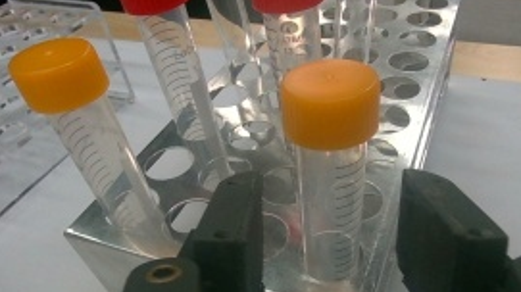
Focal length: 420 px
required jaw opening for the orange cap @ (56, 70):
0.8 in
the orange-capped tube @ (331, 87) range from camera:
3.2 in
